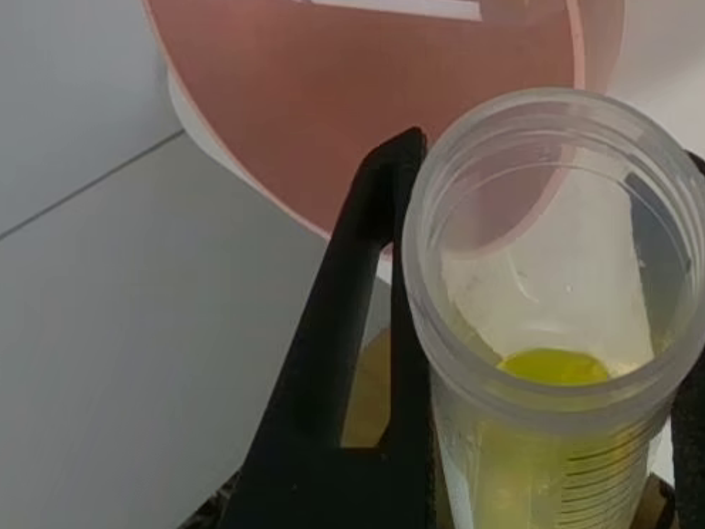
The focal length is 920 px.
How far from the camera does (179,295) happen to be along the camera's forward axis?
563mm

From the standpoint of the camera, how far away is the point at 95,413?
1.850 ft

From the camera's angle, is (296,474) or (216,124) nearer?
(296,474)

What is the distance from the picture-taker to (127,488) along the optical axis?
654 millimetres

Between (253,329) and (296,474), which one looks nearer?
(296,474)

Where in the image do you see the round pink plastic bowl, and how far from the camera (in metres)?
(358, 117), 0.304 metres

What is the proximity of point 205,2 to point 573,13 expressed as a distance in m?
0.142

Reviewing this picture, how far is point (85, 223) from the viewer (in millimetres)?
453

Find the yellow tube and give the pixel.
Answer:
(557,359)

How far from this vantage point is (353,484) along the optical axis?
0.252 ft

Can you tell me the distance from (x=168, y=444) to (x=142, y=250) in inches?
8.39

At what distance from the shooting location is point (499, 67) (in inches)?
11.34

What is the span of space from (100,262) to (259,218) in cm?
13.6

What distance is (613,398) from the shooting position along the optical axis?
0.298ft

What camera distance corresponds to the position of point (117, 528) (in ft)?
2.218

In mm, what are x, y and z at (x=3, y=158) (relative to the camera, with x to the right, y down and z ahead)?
(-139, -43, 384)

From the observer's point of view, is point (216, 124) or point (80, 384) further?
point (80, 384)

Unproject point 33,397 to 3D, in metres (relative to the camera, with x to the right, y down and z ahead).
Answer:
(-0.163, 0.067, 0.502)

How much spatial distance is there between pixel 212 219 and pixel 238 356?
0.542 ft
